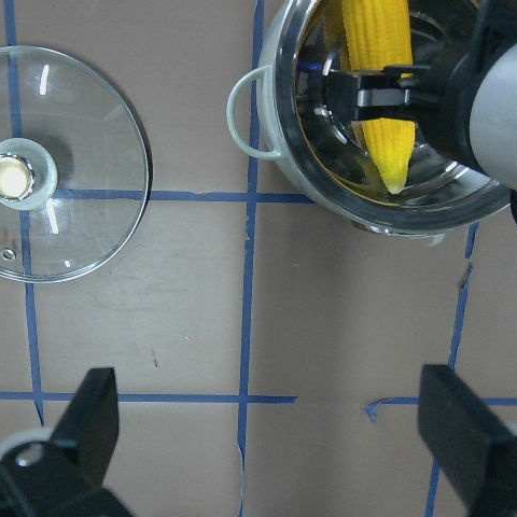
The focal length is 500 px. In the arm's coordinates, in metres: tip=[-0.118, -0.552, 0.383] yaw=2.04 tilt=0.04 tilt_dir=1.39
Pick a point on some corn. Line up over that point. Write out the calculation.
Corn: at (376, 24)
Spot straight below the gripper: (239, 211)
Error right in the picture: about 0.109 m
Error up in the picture: about 0.162 m
Picture right, in the arm's axes = (cos(yaw), sin(yaw)) = (cos(2.04), sin(2.04)) = (-0.452, 0.892)
Picture up, in the arm's axes = (-sin(yaw), cos(yaw)) = (-0.892, -0.452)
Move = error right * picture right + error up * picture up = 0.109 * (-0.452, 0.892) + 0.162 * (-0.892, -0.452) = (-0.194, 0.024) m
Goal = tip + move = (-0.118, -0.552) + (-0.194, 0.024) = (-0.312, -0.528) m
Distance to move = sqrt((-0.194)^2 + 0.024^2) = 0.195 m
Lined up before moving (within 0.02 m)? 0.195 >= 0.02, so no
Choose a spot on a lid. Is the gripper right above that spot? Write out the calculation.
Lid: at (31, 156)
Spot straight below the gripper: (239, 211)
Error right in the picture: about -0.195 m
Error up in the picture: about 0.062 m
Picture right, in the arm's axes = (cos(yaw), sin(yaw)) = (cos(2.04), sin(2.04)) = (-0.452, 0.892)
Picture up, in the arm's axes = (-sin(yaw), cos(yaw)) = (-0.892, -0.452)
Move = error right * picture right + error up * picture up = -0.195 * (-0.452, 0.892) + 0.062 * (-0.892, -0.452) = (0.033, -0.202) m
Goal = tip + move = (-0.118, -0.552) + (0.033, -0.202) = (-0.085, -0.754) m
Distance to move = sqrt(0.033^2 + (-0.202)^2) = 0.205 m
Lined up (within 0.02 m)? 0.205 >= 0.02, so no
